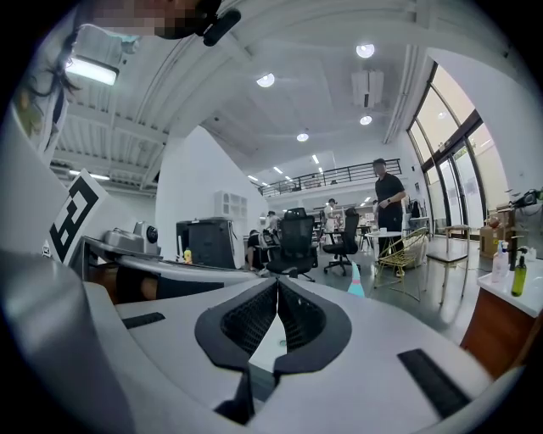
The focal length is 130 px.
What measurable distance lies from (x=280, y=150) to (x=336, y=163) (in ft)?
9.321

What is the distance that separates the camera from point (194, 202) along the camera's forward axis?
228.1 centimetres

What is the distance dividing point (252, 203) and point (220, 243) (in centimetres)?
280.6

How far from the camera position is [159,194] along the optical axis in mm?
1285

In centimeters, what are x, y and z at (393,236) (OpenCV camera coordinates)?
(127.9, 22.3, 109.1)

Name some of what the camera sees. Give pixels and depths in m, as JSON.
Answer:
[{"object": "spray bottle", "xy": [356, 284], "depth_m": 0.393}]

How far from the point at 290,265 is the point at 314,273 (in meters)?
1.028

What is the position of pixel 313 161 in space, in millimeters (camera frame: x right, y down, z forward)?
(2103, -2988, 6599)

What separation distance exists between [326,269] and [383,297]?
1.057 meters

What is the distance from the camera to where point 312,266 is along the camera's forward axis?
4.232ft

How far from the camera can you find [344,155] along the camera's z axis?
5335mm

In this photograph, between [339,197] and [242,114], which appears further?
[339,197]

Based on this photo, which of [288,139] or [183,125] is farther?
[288,139]

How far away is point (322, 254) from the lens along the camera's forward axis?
320.5cm

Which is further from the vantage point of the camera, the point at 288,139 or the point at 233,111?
the point at 288,139

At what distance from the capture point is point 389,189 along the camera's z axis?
4.607 feet

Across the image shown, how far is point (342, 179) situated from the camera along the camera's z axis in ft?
17.126

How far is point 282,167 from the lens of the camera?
7.132m
